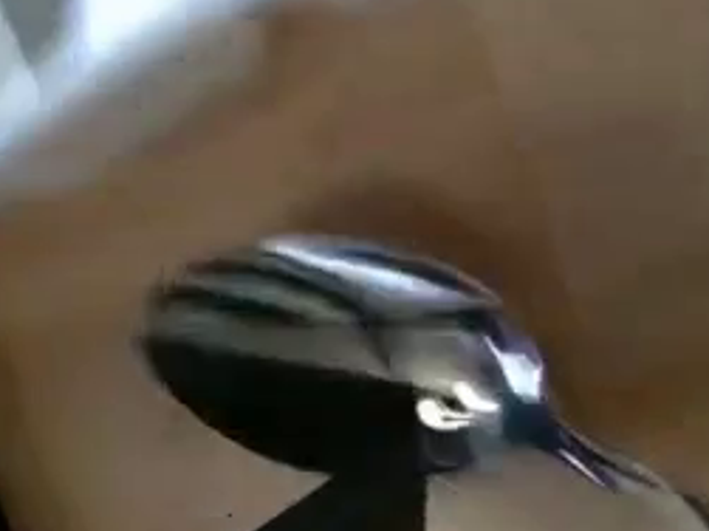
(1) What's the camera depth reading for the spot at (x=281, y=504)? Answer in metres. Return JSON.
Solution: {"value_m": 0.148}
(2) Need depth of the spot at (x=682, y=72) from the camera. Answer in metres. Return JSON.
Solution: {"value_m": 0.113}
(3) Say the depth of the spot at (x=83, y=388). Answer in metres. Return JSON.
Solution: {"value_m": 0.162}
(4) Please tell me the depth of the spot at (x=518, y=66) as seen from the camera. Answer in metres. Return JSON.
Solution: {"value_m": 0.123}
(5) Compute the depth of the spot at (x=247, y=416) in camera coordinates. Answer in metres. Return JSON.
Solution: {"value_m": 0.125}
(6) Between the spot at (x=518, y=66) and the spot at (x=670, y=170), how far is it? Answer in metres. Return JSON.
Solution: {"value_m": 0.025}
(7) At what distance from the camera does the spot at (x=199, y=334) appear? Answer in metres. Return JSON.
Solution: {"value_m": 0.126}
(8) Checking: how far is the spot at (x=670, y=170) from my camera right now? Answer in metres. Return JSON.
Solution: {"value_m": 0.115}
